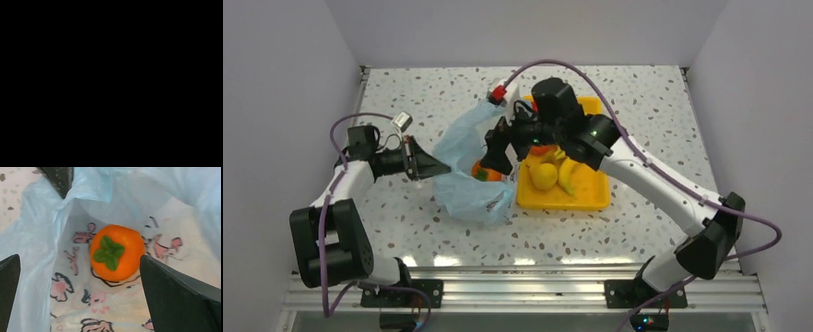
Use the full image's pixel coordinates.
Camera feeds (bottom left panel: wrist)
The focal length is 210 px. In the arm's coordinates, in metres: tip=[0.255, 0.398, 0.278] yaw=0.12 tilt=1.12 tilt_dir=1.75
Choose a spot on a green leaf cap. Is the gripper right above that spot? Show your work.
Green leaf cap: pixel (116, 250)
Spot straight below the gripper: (97, 276)
Offset right in the image ≈ 0.033 m
Offset up in the image ≈ 0.031 m
Image right, in the arm's axes = (cos(yaw), sin(yaw)) = (cos(0.12), sin(0.12)) = (0.993, 0.120)
Image up, in the arm's axes = (-sin(yaw), cos(yaw)) = (-0.120, 0.993)
Move = offset right × image right + offset up × image up = 0.033 × (0.993, 0.120) + 0.031 × (-0.120, 0.993) = (0.029, 0.035) m
Goal = tip + move = (0.255, 0.398) + (0.029, 0.035) = (0.284, 0.433) m
Distance to move = √(0.029² + 0.035²) = 0.045 m
Lined up (within 0.02 m)? 0.045 ≥ 0.02, so no
